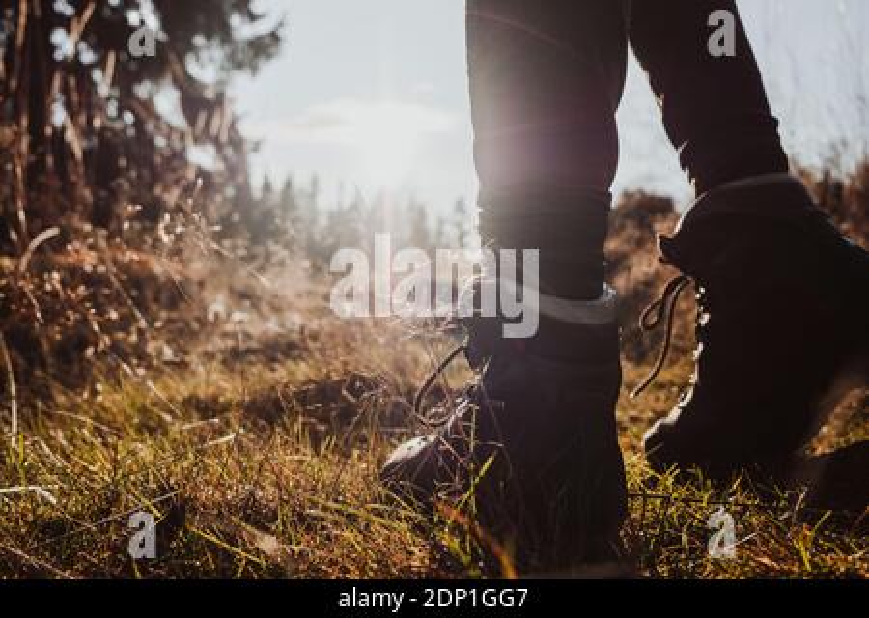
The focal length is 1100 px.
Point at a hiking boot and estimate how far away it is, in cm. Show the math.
Location: (532, 441)
Opposite edges: (514, 559), (555, 321)
Size in pixels = √((555 − 514)² + (559 − 321)²) = 242 px
Real size ≈ 15.3 cm
Depth = focal length × real size ÷ size in pixels = 1100 × 15.3 ÷ 242 = 69.5 cm
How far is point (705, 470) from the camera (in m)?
0.778
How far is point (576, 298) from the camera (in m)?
0.712
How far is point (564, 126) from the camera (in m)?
0.706
